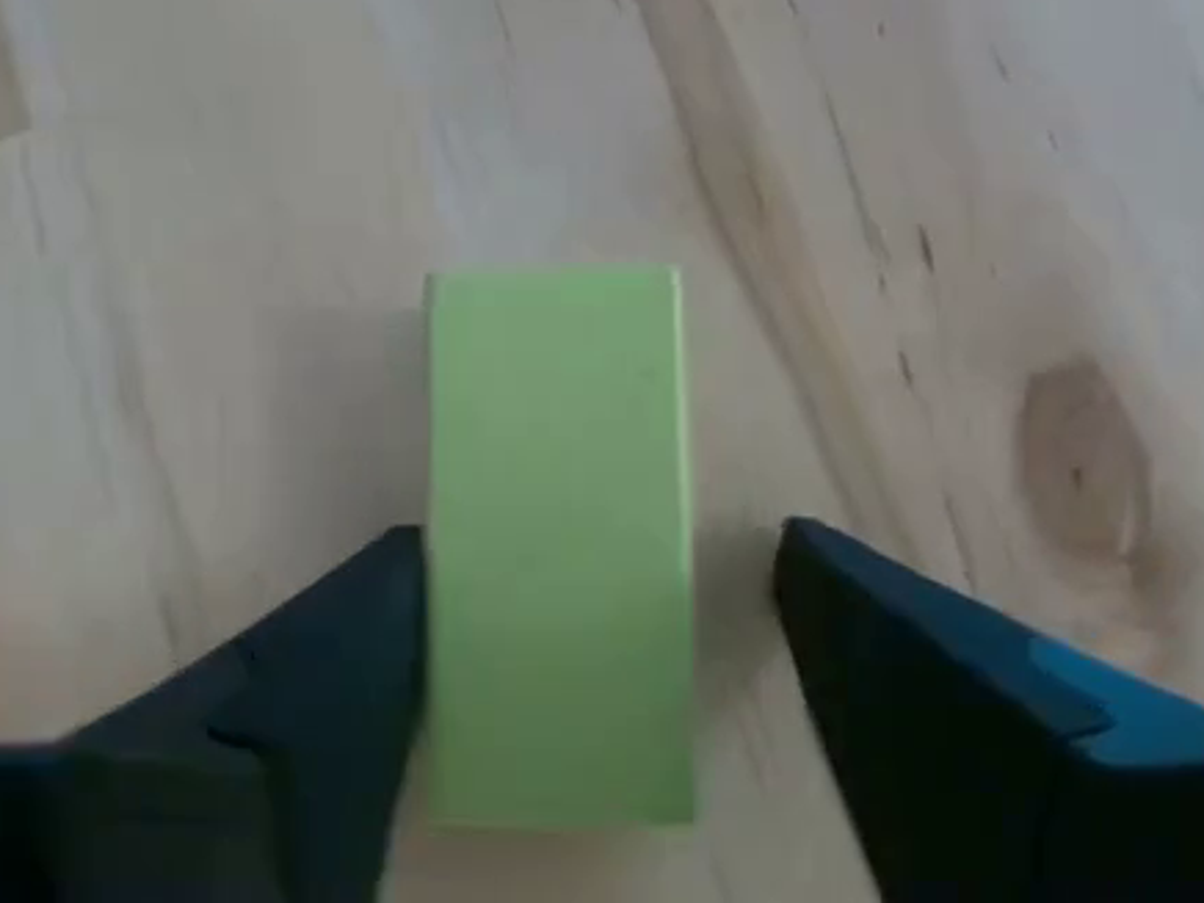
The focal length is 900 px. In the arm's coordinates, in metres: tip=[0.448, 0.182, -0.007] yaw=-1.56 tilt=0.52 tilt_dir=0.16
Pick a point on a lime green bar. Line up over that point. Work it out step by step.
Lime green bar: pixel (559, 611)
Spot straight below the gripper: (620, 560)
Offset right in the picture ≈ -0.006 m
Offset up in the picture ≈ -0.005 m
Picture right, in the arm's axes = (cos(yaw), sin(yaw)) = (cos(-1.56), sin(-1.56)) = (0.011, -1.000)
Picture up, in the arm's axes = (-sin(yaw), cos(yaw)) = (1.000, 0.011)
Move = offset right × picture right + offset up × picture up = -0.006 × (0.011, -1.000) + (-0.005) × (1.000, 0.011) = (-0.005, 0.006) m
Target = tip + move = (0.448, 0.182) + (-0.005, 0.006) = (0.443, 0.188) m
Distance to move = √((-0.005)² + 0.006²) = 0.008 m
Lined up before moving (within 0.02 m)? 0.008 < 0.02, so yes
